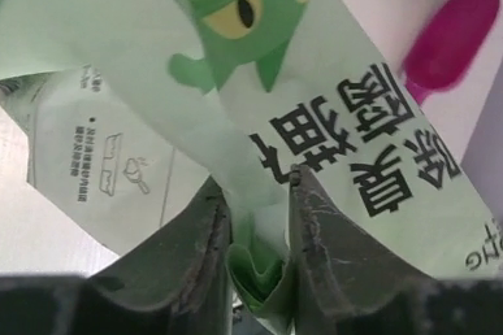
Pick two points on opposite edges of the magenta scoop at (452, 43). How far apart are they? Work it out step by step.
Actual span ≈ 5.7 cm
Edges: (424, 27), (475, 57)
Span in the image = √((475 − 424)² + (57 − 27)²) = 59 px
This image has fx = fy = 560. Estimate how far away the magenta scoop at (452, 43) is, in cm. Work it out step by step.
Distance = focal length × actual span / span in the image = 560 × 5.7 / 59 = 54.1 cm
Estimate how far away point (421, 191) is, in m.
0.202
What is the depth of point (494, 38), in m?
0.727
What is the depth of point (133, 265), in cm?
8.0
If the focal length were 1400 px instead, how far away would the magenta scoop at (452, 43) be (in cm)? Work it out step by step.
Distance = focal length × actual span / span in the image = 1400 × 5.7 / 59 = 135.3 cm
